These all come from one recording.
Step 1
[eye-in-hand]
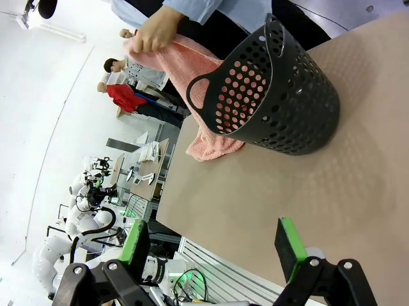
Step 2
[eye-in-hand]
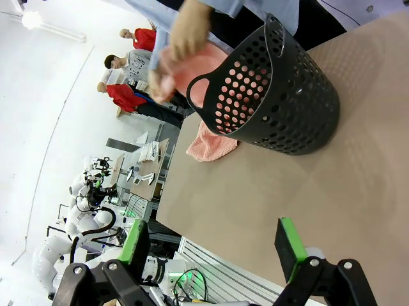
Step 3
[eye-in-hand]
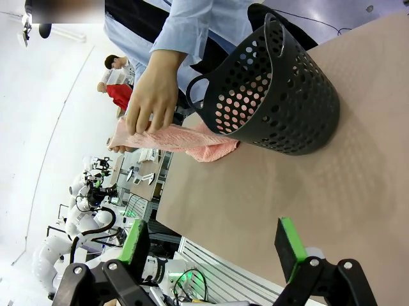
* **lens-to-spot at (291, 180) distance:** 0.487 m.
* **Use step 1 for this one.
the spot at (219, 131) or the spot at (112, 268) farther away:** The spot at (219, 131).
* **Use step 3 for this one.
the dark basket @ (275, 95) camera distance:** 0.319 m.
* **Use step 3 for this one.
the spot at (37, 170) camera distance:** 2.816 m.
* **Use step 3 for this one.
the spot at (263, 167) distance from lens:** 0.584 m.
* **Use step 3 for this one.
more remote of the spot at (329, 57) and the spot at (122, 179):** The spot at (122, 179).
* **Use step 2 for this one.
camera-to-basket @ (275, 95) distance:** 0.319 m.
